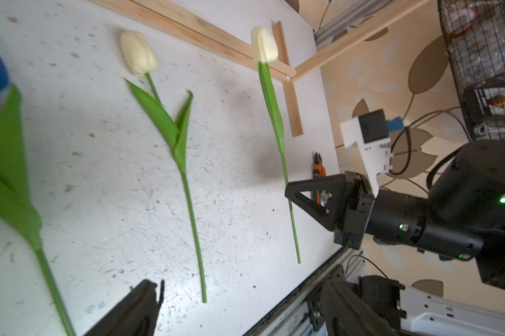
* **the cream tulip at column 140, row 58 grip opening:** 3.2 centimetres
* **the cream tulip at column 140, row 58 distance from viewpoint:** 23.0 centimetres
